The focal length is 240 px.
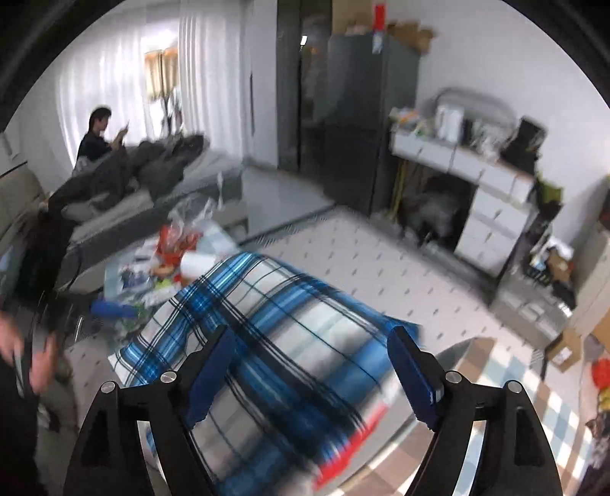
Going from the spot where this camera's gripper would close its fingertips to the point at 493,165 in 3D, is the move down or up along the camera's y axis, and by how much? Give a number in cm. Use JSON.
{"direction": "up", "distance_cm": 52.9}

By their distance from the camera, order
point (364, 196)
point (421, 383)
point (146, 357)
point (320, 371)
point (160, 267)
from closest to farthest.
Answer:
point (421, 383) → point (320, 371) → point (146, 357) → point (160, 267) → point (364, 196)

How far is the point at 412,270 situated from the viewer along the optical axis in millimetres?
1297

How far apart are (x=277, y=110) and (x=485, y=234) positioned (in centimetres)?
202.1

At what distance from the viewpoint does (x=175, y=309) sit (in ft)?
0.671

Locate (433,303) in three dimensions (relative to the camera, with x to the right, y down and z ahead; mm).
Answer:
(626, 214, 1101)

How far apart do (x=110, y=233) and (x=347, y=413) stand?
1258mm

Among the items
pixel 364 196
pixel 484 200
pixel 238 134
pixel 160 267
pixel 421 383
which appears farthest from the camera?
pixel 238 134

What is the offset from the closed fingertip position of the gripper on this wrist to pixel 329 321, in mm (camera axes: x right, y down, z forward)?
(11, 6, 38)

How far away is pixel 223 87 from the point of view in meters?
1.965

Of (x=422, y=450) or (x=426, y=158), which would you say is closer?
(x=422, y=450)

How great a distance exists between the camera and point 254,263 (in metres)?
0.225

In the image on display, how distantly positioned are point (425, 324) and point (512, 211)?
2.485 feet

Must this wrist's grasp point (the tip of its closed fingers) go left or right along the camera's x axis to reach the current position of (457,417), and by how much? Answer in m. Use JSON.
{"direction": "right", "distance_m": 0.042}

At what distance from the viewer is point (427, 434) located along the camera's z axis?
0.279 meters

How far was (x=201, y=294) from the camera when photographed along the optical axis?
207 millimetres

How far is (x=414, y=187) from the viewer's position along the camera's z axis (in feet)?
4.889

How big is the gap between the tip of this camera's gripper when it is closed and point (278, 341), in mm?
40

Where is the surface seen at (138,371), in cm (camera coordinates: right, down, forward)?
(-17.8, 11.0, 17.3)

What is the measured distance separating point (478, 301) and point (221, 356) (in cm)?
139.4

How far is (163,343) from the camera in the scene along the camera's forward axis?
18.7 centimetres

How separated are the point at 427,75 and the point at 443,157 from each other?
81.0 centimetres

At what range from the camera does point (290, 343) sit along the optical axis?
154mm

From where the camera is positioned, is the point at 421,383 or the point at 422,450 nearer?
the point at 421,383

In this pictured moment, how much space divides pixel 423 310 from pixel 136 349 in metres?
1.167

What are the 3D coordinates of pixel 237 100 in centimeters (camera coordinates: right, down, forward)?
(-86.1, -186.0, 215.2)

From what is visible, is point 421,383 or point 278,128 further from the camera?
point 278,128
